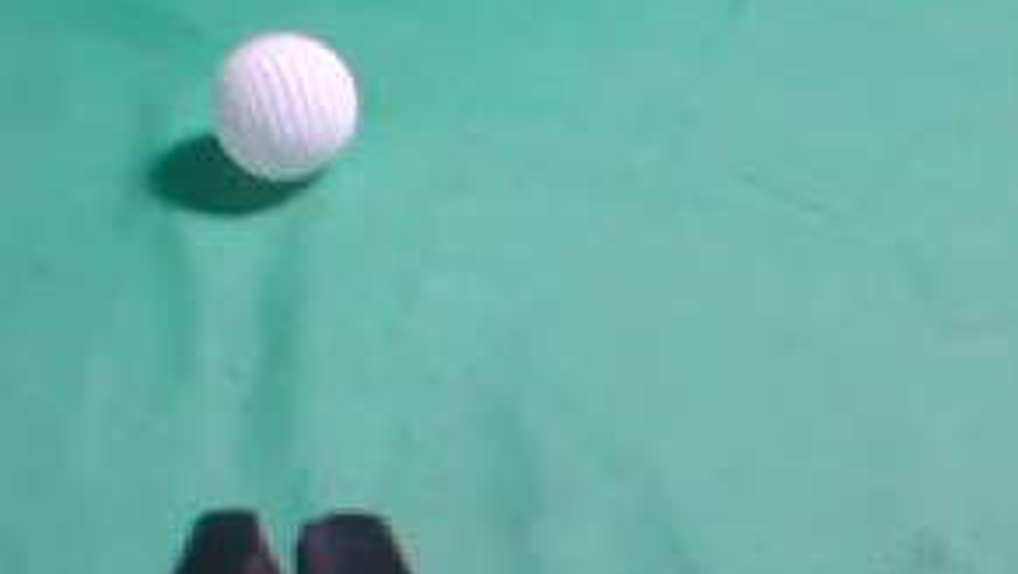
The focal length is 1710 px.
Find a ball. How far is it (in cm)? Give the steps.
Pixel: (285, 85)
Edge pixels: (288, 33), (288, 180)
Apparent size = 180 - 33 = 147 px
Real size ~ 4.1 cm
Depth = focal length * real size / apparent size = 1710 * 4.1 / 147 = 47.7 cm
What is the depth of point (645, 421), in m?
0.393
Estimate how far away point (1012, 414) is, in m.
0.373
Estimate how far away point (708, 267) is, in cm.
42.5
